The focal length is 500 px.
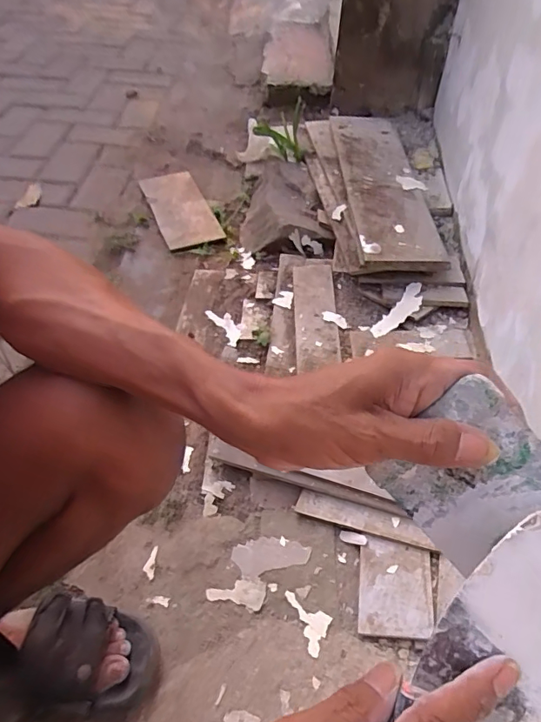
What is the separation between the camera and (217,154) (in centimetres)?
146.3

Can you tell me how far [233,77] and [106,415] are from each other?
1807 mm

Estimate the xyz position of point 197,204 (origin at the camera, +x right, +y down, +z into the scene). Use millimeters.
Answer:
(-174, -369, 1270)

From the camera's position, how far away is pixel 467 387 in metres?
0.23

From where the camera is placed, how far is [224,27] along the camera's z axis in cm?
235.4

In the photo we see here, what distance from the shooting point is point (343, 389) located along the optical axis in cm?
23.3

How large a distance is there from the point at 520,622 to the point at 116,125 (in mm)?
1718

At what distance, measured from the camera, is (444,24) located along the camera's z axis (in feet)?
4.12

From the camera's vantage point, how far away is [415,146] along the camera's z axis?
1260 mm

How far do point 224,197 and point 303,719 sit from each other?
1290 millimetres

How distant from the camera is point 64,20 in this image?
241.5 cm

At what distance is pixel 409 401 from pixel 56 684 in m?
0.51

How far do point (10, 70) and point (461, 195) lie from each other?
67.99 inches

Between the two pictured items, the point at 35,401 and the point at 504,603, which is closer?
the point at 504,603

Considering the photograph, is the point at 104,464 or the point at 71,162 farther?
the point at 71,162

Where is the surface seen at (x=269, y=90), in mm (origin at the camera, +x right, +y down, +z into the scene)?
(2, -776, 1562)

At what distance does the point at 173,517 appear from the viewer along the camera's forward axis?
0.69m

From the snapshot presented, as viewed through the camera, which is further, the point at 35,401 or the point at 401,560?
the point at 401,560

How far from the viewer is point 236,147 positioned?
4.753ft

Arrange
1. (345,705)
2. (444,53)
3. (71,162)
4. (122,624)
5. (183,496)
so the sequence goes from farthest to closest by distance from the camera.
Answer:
(71,162), (444,53), (183,496), (122,624), (345,705)

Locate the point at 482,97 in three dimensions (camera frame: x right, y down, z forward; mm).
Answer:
(400, -487, 976)

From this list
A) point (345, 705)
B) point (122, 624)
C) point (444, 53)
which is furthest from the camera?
point (444, 53)

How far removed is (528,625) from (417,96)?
1.44 m
